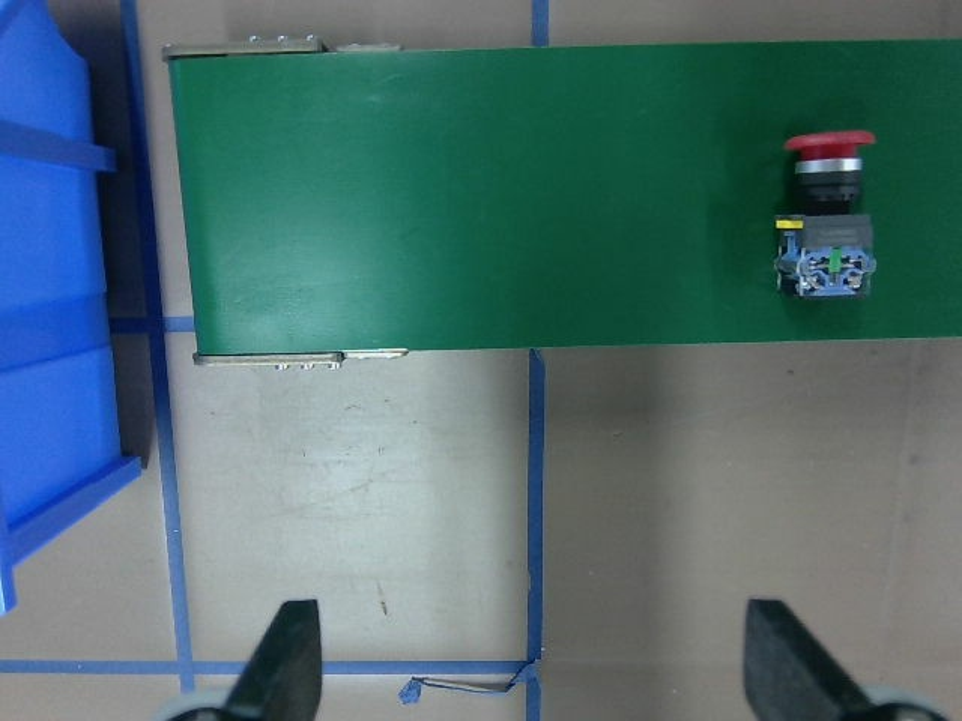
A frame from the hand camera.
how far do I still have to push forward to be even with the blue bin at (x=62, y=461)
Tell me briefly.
Estimated 8.7 in.
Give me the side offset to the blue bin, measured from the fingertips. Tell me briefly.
9.7 in left or so.
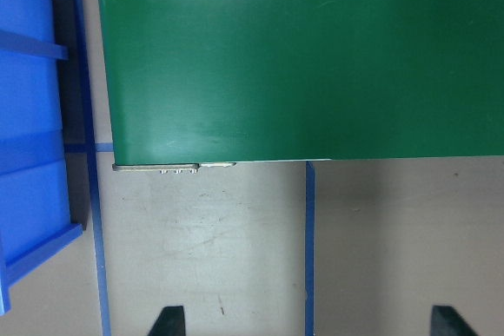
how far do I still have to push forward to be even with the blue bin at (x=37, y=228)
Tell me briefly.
Estimated 8.7 in.
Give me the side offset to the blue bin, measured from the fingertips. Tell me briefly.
9.7 in left or so.
